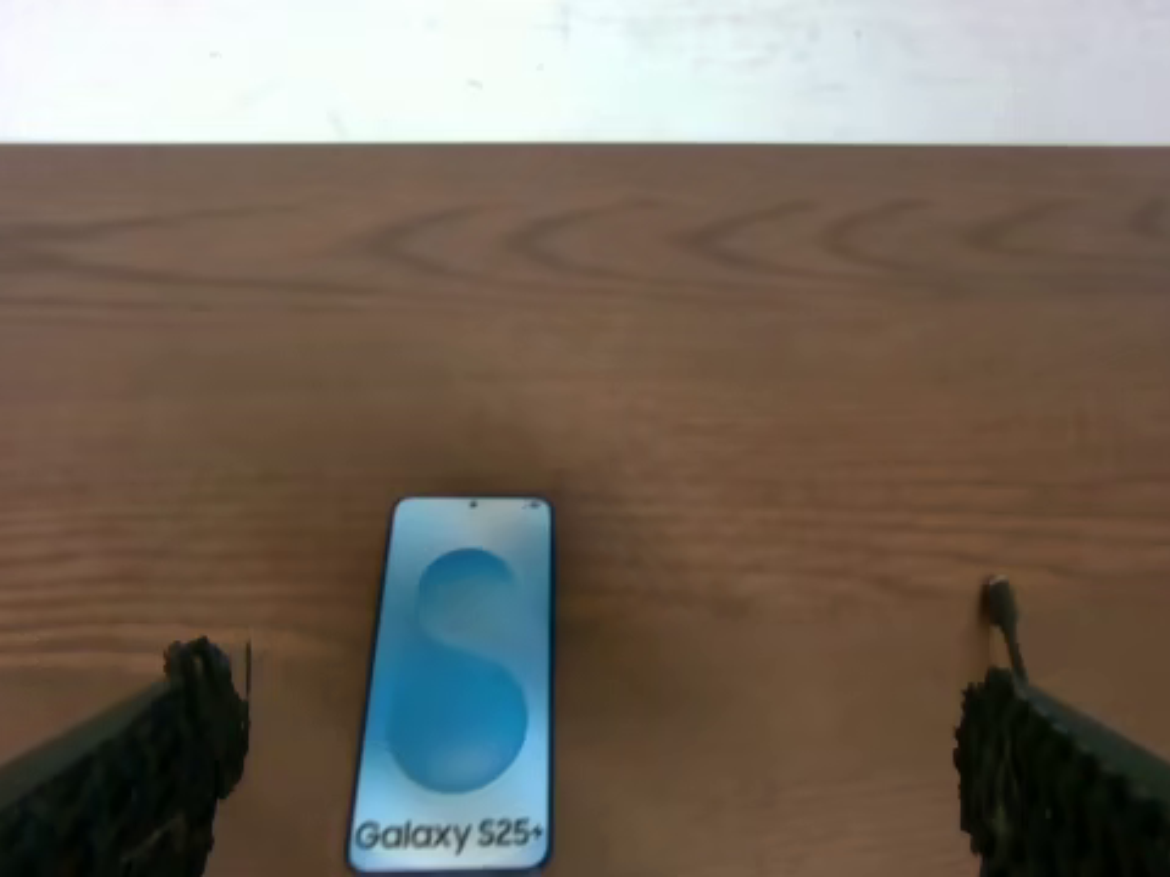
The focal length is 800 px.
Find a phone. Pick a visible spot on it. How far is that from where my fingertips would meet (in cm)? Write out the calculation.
Where the fingertips would meet: pixel (598, 719), depth ≈ 9.5 cm
Phone: pixel (449, 802), depth ≈ 29.3 cm
Forward = object depth − fingertip depth = 29.3 − 9.5 = 19.8 cm
Right of the fingertips ≈ -5.7 cm
Down from the fingertips ≈ 10.1 cm
Straight-line distance = √(forward² + right² + down²) = √(19.8² + (-5.7)² + 10.1²) = 22.9 cm
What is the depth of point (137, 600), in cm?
33.4
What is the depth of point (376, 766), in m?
0.298
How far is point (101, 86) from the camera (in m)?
0.468
